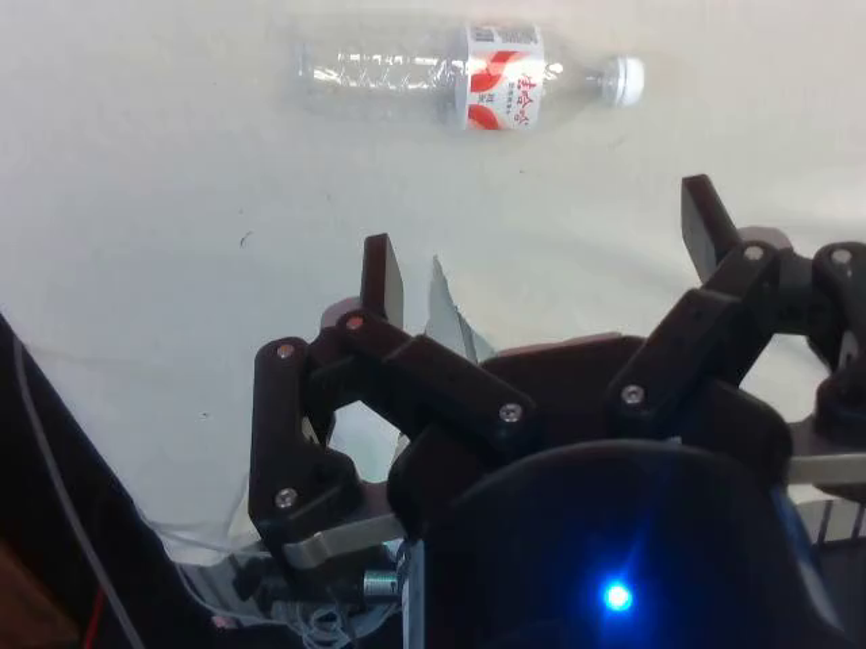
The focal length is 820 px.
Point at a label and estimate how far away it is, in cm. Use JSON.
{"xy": [506, 53], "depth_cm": 51.6}
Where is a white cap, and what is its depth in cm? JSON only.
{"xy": [624, 70], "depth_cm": 54.2}
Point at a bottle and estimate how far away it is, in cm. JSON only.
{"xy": [389, 68], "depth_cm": 57.2}
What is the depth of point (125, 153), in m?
0.607
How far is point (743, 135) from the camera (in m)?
0.623
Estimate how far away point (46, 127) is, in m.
0.590
